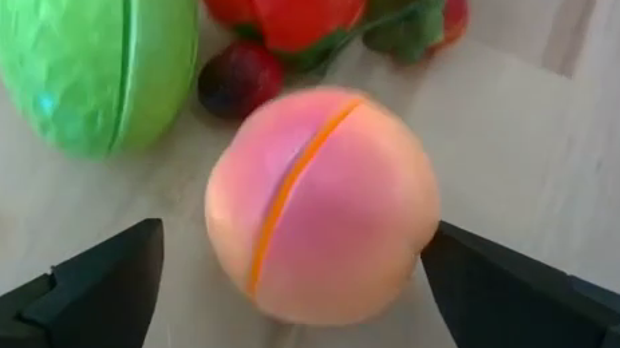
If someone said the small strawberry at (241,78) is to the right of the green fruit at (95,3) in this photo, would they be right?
Yes.
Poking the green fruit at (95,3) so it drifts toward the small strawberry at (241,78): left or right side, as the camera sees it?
Left.
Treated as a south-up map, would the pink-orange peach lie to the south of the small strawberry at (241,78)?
No.
